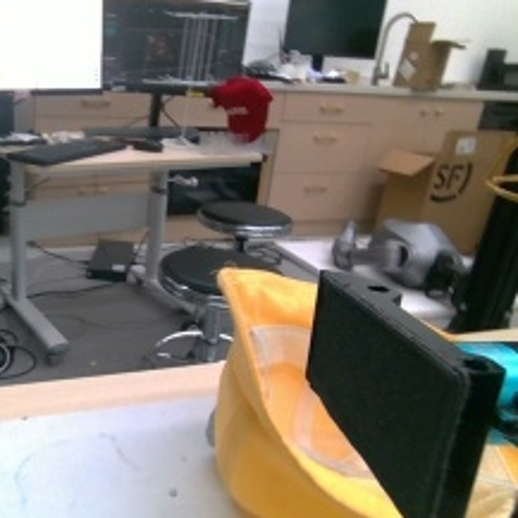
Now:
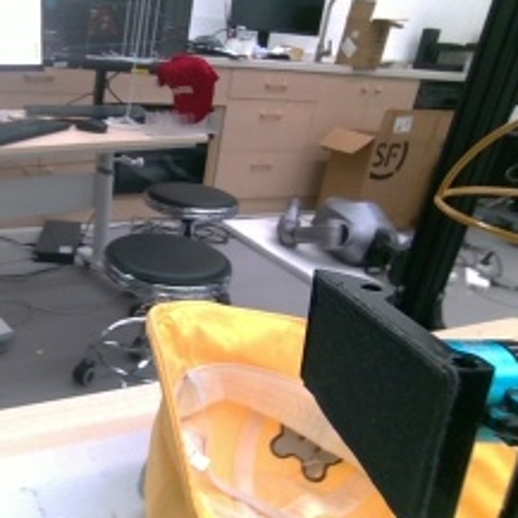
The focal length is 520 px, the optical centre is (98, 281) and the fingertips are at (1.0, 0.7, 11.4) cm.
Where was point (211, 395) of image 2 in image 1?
[273, 355]
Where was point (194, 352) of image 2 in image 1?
[258, 312]
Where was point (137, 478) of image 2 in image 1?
[204, 432]
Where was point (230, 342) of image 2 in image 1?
[290, 307]
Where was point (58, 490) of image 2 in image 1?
[133, 437]
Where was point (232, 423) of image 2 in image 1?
[291, 386]
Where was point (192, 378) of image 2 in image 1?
[257, 334]
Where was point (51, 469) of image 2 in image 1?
[126, 421]
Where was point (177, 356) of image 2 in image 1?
[244, 314]
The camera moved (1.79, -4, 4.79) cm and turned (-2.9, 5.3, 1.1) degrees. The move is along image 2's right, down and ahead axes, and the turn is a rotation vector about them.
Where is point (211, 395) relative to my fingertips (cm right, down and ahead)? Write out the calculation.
Same point in image 1: (273, 355)
Lens distortion: small
Without the rotation = (273, 355) rotated by (2.9, -5.3, -1.1) degrees = (221, 324)
Shift in y = 324 - 395 = -71 px
Pixels from centre = 324 - 281 = 43 px
Depth = (focal length * move down - pixels from centre * move ahead) / shift = (520 * (-4) - 43 * 4.79) / (-71) = (-2080 - 205.97) / (-71) = -2285.97 / (-71) = 32.2 cm
Right of the camera = (x - centre x) * depth / focal length = (211 - 98) * 32.2 / 520 = 7.0 cm
Down from the camera = (y - centre y) * depth / focal length = (395 - 281) * 32.2 / 520 = 7.1 cm
From the fingertips = (right, down, depth) - fingertips = (7.0, 7.1, 32.2) - (1.0, 0.7, 11.4) = (6.0, 6.4, 20.8) cm
Between the fingers? no
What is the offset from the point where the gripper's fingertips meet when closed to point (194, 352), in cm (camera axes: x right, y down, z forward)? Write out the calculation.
Same point in image 1: (258, 312)
Lens distortion: small
Without the rotation = (258, 312) rotated by (2.9, -5.3, -1.1) degrees = (207, 283)
Shift in y = 283 - 352 = -69 px
Pixels from centre = 283 - 281 = 2 px
Depth = (focal length * move down - pixels from centre * move ahead) / shift = (520 * (-4) - 2 * 4.79) / (-69) = (-2080 - 9.58) / (-69) = -2089.58 / (-69) = 30.3 cm
Right of the camera = (x - centre x) * depth / focal length = (194 - 98) * 30.3 / 520 = 5.6 cm
Down from the camera = (y - centre y) * depth / focal length = (352 - 281) * 30.3 / 520 = 4.1 cm
From the fingertips = (right, down, depth) - fingertips = (5.6, 4.1, 30.3) - (1.0, 0.7, 11.4) = (4.6, 3.4, 18.9) cm
Between the fingers? no
